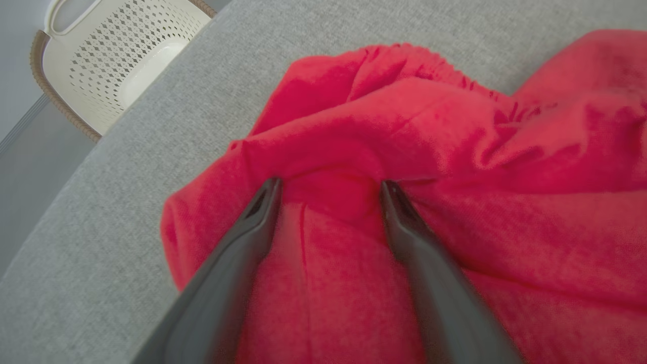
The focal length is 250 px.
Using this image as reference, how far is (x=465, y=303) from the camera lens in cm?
6.3

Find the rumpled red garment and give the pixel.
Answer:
(455, 152)

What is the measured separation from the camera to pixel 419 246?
0.077 m

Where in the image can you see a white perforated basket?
[122, 55]

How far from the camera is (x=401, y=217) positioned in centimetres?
8.5

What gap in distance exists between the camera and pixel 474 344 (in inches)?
2.16

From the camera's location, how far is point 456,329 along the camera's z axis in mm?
60

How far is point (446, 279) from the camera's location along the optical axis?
68mm
